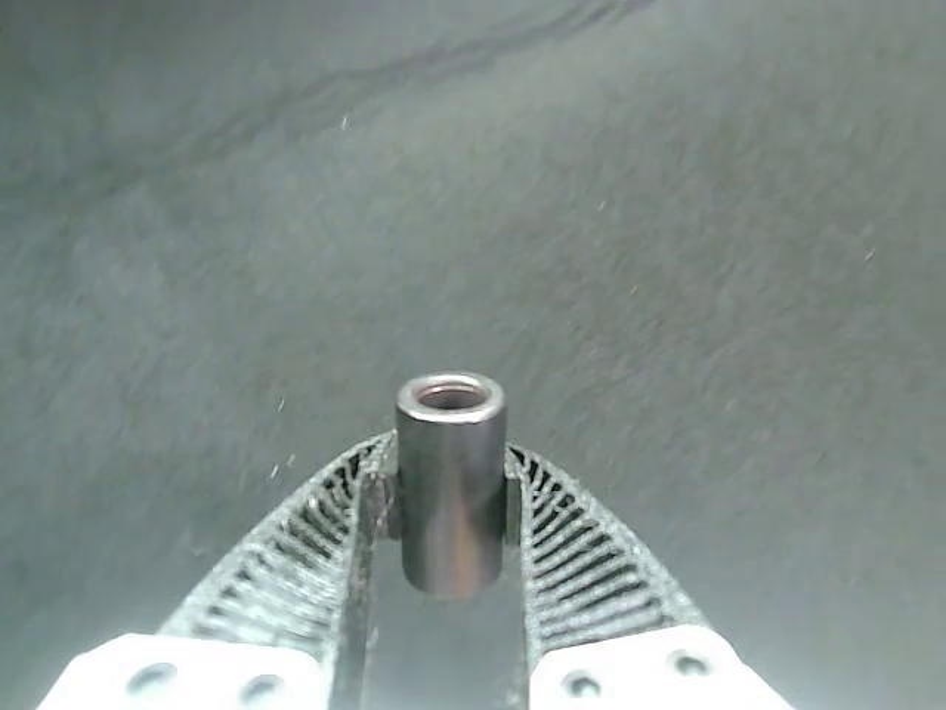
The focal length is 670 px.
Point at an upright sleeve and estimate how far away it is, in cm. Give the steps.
Position in the image: (451, 445)
Edge pixels: (442, 596), (454, 373)
Span in pixels = √((454 − 442)² + (596 − 373)²) = 223 px
Actual span ≈ 4.1 cm
Depth = focal length × actual span ÷ span in pixels = 670 × 4.1 ÷ 223 = 12.3 cm
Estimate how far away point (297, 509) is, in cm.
10.5
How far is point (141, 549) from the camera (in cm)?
18.3
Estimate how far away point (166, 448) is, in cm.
19.4
